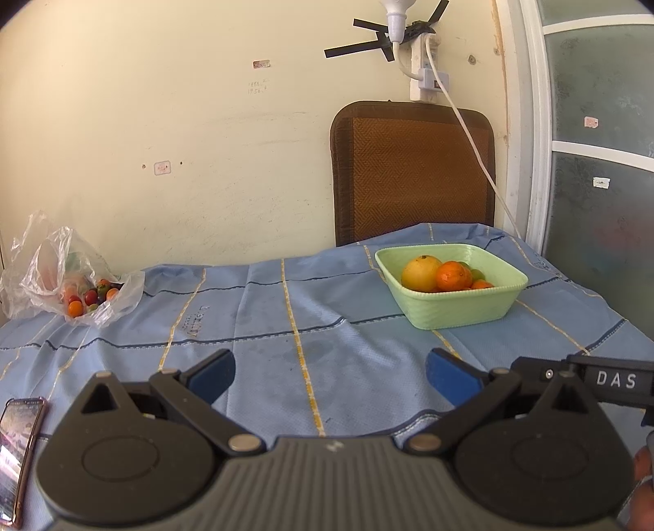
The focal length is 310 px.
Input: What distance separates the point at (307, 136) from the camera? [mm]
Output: About 511 millimetres from the camera.
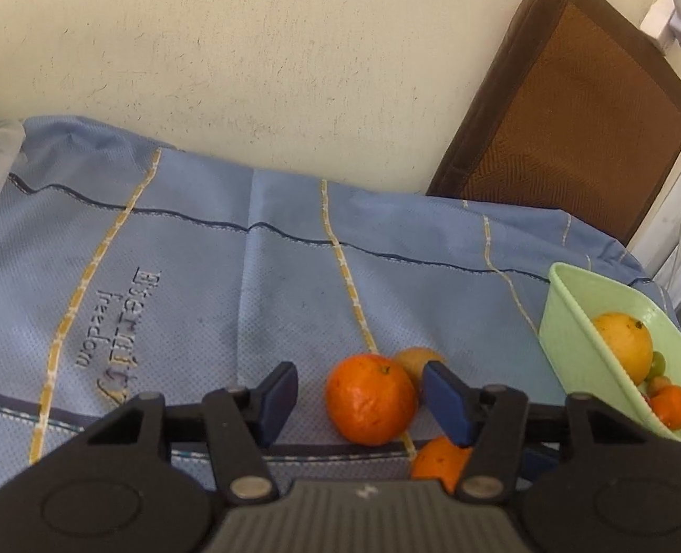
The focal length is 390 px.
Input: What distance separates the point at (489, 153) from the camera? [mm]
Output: About 358 millimetres from the camera.
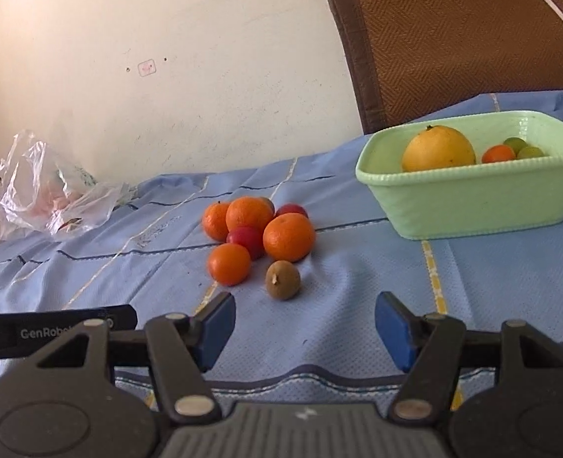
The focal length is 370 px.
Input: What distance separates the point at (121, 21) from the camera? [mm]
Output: About 516 millimetres from the camera.
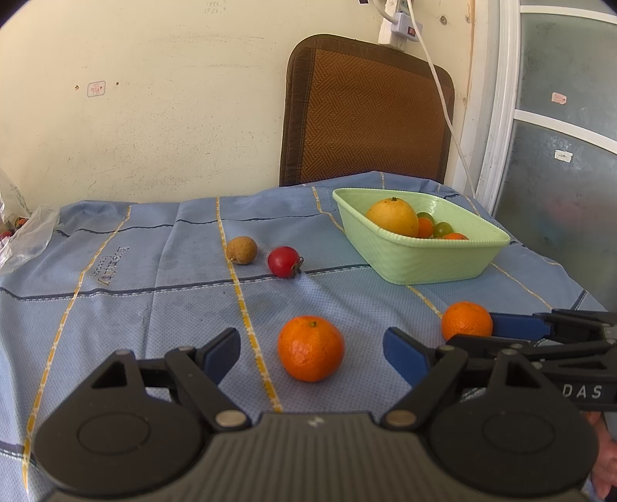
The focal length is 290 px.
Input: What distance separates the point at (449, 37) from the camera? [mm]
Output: About 438 millimetres from the camera.
